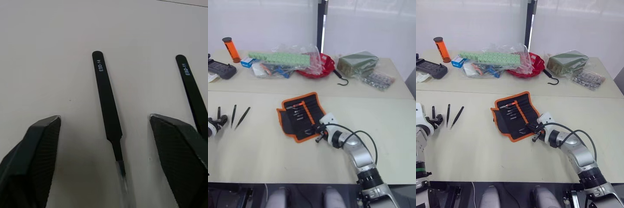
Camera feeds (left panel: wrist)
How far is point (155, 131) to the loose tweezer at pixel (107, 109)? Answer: 3.1 centimeters.
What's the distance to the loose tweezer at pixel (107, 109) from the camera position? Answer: 10.8 centimeters.
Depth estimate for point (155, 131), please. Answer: 10.0 centimeters.
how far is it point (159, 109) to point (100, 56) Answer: 6.0 centimeters.
